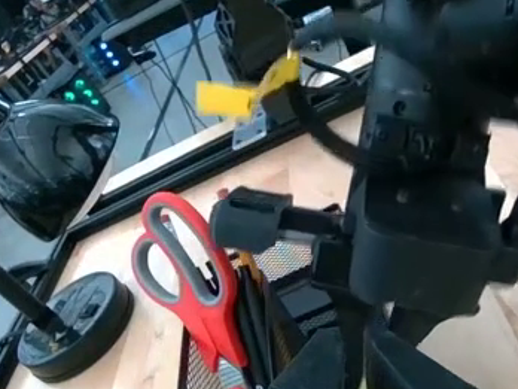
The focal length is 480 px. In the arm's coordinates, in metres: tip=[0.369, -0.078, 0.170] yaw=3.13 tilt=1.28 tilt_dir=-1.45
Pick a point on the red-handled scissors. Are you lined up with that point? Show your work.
Red-handled scissors: at (201, 307)
Going straight down, the gripper lands: below the picture
Gap right in the picture ≈ -0.093 m
Gap up in the picture ≈ 0.103 m
Picture right, in the arm's axes = (cos(yaw), sin(yaw)) = (cos(3.13), sin(3.13)) = (-1.000, 0.012)
Picture up, in the arm's axes = (-sin(yaw), cos(yaw)) = (-0.012, -1.000)
Move = gap right × picture right + gap up × picture up = -0.093 × (-1.000, 0.012) + 0.103 × (-0.012, -1.000) = (0.092, -0.104) m
Target = tip + move = (0.369, -0.078) + (0.092, -0.104) = (0.461, -0.182) m
Distance to move = √(0.092² + (-0.104)²) = 0.139 m
Lined up (within 0.02 m)? 0.139 ≥ 0.02, so no
